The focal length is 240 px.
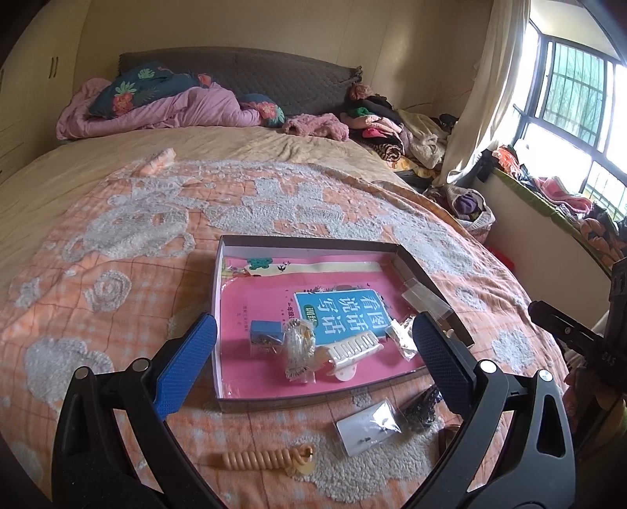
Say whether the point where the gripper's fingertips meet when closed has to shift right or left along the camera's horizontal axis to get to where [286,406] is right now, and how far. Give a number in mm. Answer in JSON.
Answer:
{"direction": "left", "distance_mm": 23}

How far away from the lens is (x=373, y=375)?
0.232 m

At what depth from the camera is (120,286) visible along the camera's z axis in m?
0.237

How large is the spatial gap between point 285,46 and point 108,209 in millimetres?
2066

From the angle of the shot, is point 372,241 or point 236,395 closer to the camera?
point 236,395

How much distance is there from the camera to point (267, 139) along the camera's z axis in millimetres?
1044

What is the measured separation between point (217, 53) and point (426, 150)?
1806mm

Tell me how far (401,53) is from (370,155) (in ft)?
5.374

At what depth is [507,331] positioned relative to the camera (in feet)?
1.070

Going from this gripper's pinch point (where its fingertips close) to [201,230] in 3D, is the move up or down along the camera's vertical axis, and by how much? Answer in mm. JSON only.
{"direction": "up", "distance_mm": 66}

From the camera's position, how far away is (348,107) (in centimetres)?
176.8

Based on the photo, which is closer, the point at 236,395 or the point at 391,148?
the point at 236,395

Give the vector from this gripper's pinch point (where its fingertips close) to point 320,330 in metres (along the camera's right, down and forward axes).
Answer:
(0.009, 0.059, 0.138)

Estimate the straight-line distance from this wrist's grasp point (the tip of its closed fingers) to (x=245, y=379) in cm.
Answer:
13.0

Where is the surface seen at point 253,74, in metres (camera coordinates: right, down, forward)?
(-0.465, -1.383, 1.495)

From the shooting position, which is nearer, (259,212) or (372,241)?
(372,241)

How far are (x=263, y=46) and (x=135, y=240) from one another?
210.4cm

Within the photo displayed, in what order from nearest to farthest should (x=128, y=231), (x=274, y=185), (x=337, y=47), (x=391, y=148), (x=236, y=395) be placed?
(x=236, y=395) < (x=128, y=231) < (x=274, y=185) < (x=391, y=148) < (x=337, y=47)

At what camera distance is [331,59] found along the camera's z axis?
5.528 feet

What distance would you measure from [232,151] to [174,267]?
0.646 metres

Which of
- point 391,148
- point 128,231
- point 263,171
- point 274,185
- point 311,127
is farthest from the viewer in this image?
point 391,148

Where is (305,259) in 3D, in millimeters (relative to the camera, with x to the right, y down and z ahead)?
(-11, 15, 370)

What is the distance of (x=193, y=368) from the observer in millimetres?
73

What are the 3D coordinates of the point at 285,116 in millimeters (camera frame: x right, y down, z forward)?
(-185, -915, 1481)

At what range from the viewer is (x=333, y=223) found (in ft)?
1.637

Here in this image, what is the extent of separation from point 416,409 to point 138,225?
0.487m

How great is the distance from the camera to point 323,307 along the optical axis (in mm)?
297
